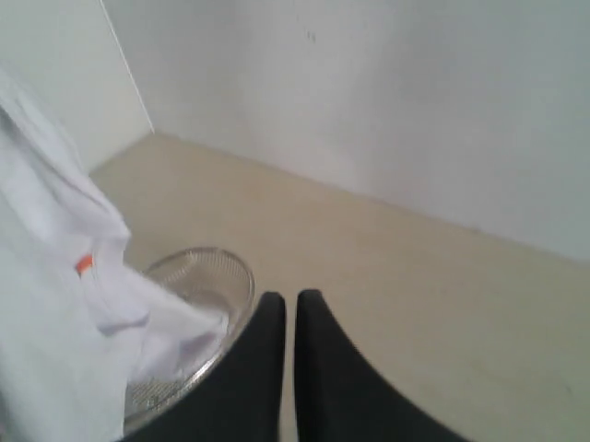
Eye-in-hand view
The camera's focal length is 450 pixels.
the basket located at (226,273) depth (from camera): 749 millimetres
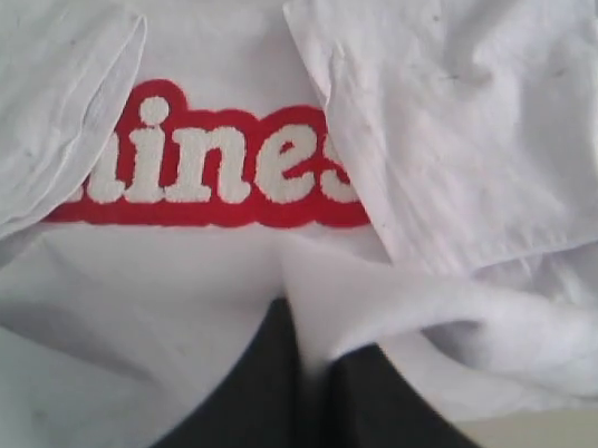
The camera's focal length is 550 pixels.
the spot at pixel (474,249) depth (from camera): 252 millimetres
